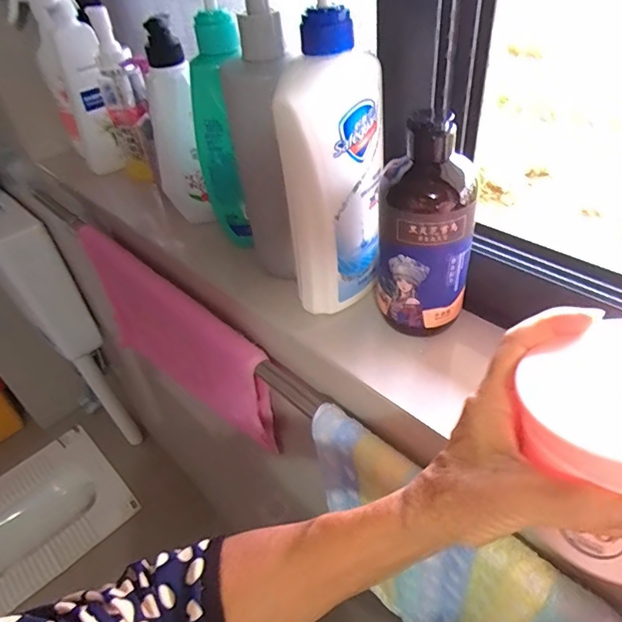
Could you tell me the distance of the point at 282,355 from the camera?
51.3cm

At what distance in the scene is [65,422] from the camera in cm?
166.2

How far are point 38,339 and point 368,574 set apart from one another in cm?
147.6

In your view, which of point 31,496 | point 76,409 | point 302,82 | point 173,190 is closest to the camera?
point 302,82

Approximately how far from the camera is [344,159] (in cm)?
34.1

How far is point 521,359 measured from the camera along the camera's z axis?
0.806 feet

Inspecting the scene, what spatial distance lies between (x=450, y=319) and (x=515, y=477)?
18.1 cm

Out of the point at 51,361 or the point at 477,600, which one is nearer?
the point at 477,600

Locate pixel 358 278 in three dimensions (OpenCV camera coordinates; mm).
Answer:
(42, -29, 416)

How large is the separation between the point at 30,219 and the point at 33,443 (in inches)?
42.69

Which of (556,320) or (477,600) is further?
(477,600)

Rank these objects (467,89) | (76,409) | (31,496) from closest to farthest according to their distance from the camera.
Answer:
(467,89) < (31,496) < (76,409)

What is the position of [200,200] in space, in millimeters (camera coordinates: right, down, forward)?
(-124, -124, 537)

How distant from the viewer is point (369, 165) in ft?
1.199

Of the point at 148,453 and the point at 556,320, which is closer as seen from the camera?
the point at 556,320

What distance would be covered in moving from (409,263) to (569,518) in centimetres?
19.8

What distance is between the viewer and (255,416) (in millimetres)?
495

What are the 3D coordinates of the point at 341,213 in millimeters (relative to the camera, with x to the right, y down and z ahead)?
(23, -75, 362)

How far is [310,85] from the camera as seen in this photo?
1.006 ft

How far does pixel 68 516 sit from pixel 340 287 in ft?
5.047

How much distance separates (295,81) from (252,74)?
2.72 inches

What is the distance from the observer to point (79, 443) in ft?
5.191

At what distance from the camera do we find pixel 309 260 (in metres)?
0.393
